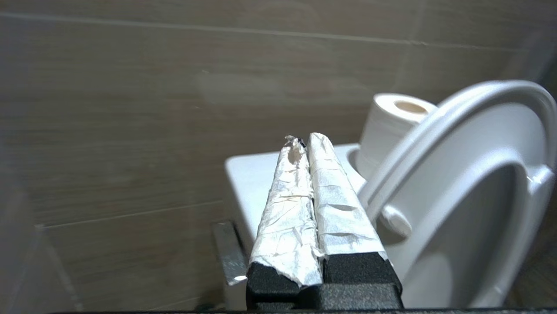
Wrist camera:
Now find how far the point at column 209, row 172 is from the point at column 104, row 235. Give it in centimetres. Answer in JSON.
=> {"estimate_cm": 22}
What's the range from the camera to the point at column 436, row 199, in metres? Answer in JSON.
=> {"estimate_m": 0.24}
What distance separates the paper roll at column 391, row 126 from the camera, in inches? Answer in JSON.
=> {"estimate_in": 13}
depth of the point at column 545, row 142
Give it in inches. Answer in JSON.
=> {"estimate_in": 12}
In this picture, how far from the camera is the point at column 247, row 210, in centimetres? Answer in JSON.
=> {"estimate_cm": 30}
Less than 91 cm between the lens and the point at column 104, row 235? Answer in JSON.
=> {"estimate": true}
